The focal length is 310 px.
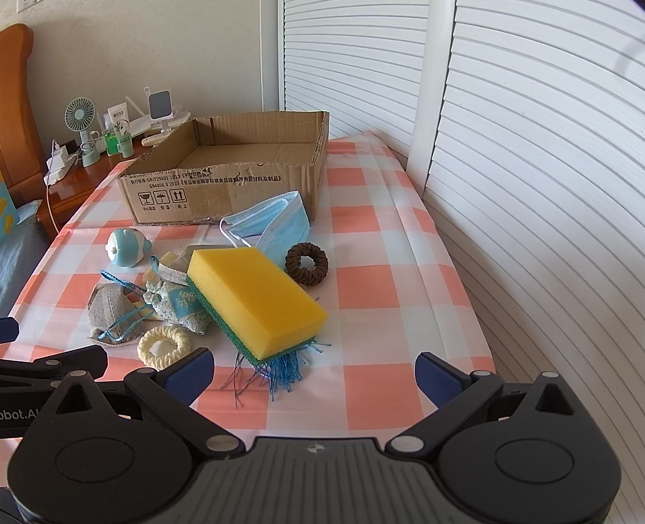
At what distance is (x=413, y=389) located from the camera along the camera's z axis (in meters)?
0.218

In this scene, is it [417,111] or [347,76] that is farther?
[347,76]

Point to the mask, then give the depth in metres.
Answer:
[272,227], 0.311 metres

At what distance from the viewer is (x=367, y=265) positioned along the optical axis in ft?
1.053

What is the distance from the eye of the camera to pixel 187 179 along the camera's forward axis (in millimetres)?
330

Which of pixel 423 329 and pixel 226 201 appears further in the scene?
pixel 226 201

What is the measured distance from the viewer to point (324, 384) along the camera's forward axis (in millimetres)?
224

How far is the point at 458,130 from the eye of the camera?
0.385 m

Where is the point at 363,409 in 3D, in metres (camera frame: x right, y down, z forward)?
(0.030, 0.105, 0.206)

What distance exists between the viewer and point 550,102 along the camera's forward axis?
240 mm

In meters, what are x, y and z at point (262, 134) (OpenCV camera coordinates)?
(-0.108, -0.233, 0.533)

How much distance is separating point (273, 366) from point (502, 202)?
339 millimetres

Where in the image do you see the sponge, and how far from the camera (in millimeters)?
[255,299], 213 millimeters

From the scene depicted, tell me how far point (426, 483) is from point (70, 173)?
3.397 feet

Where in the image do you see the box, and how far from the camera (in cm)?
(226, 194), 34.3 cm

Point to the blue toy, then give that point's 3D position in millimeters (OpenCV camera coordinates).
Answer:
(125, 248), at (-215, -18, 296)

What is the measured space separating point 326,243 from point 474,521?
322 millimetres

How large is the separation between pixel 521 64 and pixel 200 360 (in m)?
0.408

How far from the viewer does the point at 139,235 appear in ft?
1.033

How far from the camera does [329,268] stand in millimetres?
317

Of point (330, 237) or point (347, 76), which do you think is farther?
point (347, 76)

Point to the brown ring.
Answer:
[306,263]
